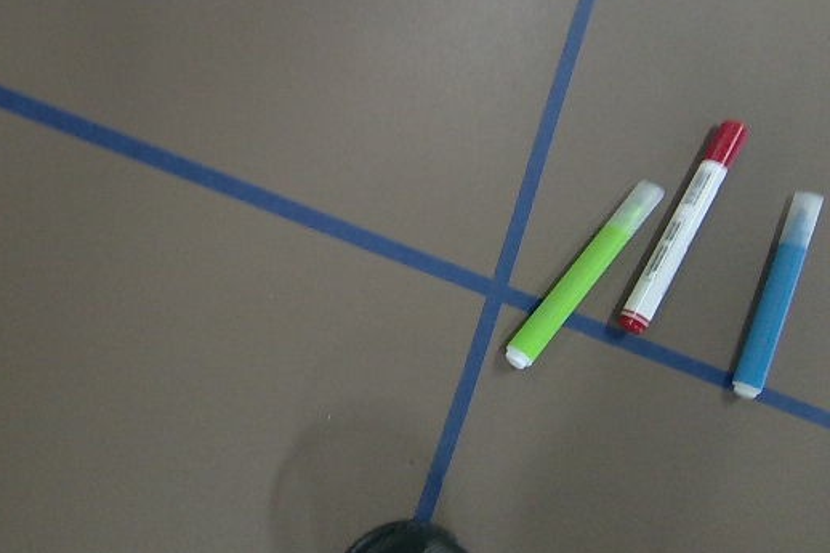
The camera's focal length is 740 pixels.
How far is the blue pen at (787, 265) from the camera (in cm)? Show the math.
Physical size ≈ 13.3 cm
Endpoints: (744, 396), (811, 193)
Size in pixels = √((811 - 744)² + (396 - 193)²) = 214 px
Distance from the camera = focal length × physical size / size in pixels = 740 × 13.3 / 214 = 46.0 cm
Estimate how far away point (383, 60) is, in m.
0.390
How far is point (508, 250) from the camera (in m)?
0.407
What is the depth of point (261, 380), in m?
0.365
